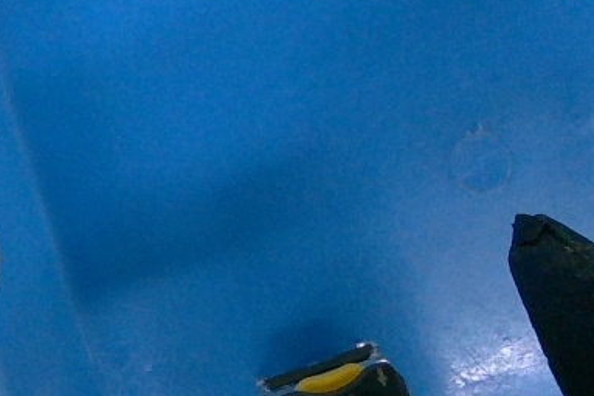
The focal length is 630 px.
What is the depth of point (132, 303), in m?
0.162
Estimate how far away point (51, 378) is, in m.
0.148
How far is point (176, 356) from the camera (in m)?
0.159
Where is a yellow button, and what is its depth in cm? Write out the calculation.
Location: (335, 379)
Edge pixels: (299, 391), (362, 370)
Size in pixels = sqrt((362 - 299)^2 + (391 - 370)^2) = 66 px
True size ≈ 1.4 cm
Distance from the camera = focal length * true size / size in pixels = 630 * 1.4 / 66 = 13.4 cm
